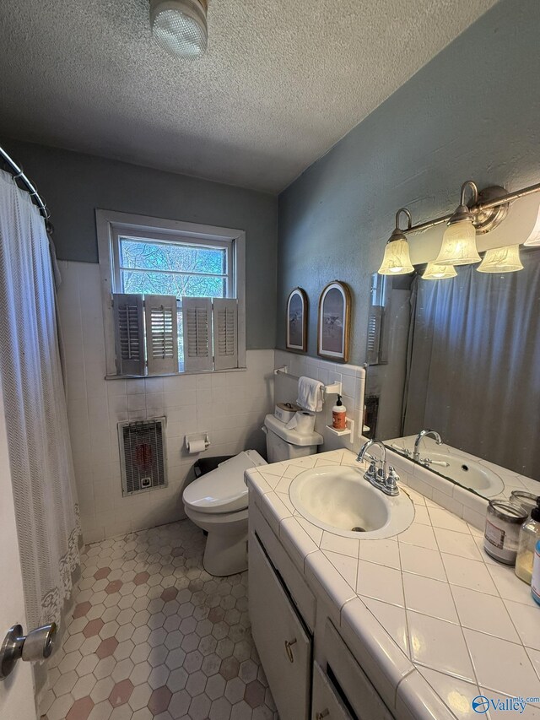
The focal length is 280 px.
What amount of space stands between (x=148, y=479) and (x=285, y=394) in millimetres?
1090

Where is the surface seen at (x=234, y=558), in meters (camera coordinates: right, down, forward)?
(-0.20, 1.12, 1.60)

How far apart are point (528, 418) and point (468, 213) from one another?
1.97ft

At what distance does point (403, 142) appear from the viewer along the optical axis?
1.11 meters

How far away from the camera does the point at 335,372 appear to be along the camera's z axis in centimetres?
150

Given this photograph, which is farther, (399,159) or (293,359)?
(293,359)

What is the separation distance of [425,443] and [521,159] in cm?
91

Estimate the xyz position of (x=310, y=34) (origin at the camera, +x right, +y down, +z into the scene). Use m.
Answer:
(0.13, -1.05, 0.91)

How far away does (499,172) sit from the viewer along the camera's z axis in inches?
32.3

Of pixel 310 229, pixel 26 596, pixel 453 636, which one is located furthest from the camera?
pixel 310 229

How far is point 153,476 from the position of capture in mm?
1907

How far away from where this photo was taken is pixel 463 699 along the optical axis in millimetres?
455

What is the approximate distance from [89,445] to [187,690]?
1262 millimetres

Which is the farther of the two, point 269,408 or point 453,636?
point 269,408

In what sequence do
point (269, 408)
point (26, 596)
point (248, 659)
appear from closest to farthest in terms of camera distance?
point (26, 596) < point (248, 659) < point (269, 408)

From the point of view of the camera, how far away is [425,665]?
0.50m

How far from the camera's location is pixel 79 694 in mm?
1098

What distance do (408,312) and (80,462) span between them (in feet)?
6.49

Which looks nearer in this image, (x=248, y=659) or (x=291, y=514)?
(x=291, y=514)

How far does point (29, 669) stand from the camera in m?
0.53

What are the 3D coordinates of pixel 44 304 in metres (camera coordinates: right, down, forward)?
(-1.01, -0.25, 1.27)

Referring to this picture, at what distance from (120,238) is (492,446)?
2.09 metres

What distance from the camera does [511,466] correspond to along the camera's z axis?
813 millimetres
